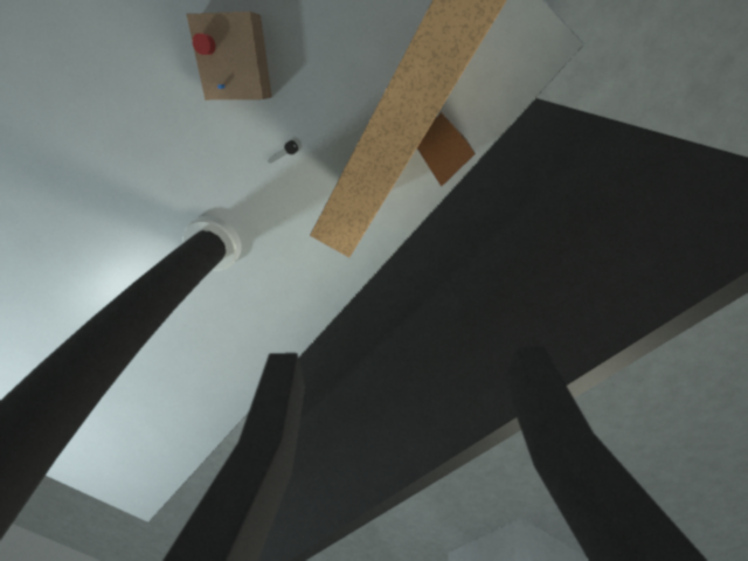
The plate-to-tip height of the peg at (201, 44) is 0.6 inches.
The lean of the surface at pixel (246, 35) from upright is 90°.
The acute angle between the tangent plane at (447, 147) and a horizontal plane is 63°.
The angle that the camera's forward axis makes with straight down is 30°.
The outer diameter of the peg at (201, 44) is 0.8 inches.
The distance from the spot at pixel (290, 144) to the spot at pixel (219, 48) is 5.3 inches.
